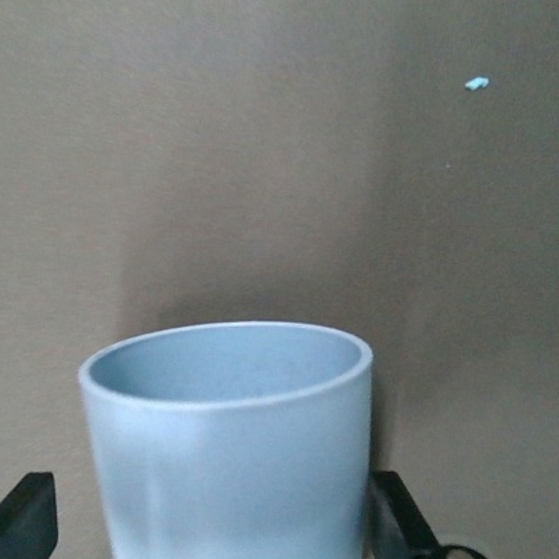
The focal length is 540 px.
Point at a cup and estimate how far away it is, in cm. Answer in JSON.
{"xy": [228, 428], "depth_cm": 11.8}
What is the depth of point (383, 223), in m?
0.183
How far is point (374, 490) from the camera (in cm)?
14.2
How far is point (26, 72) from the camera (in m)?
0.185
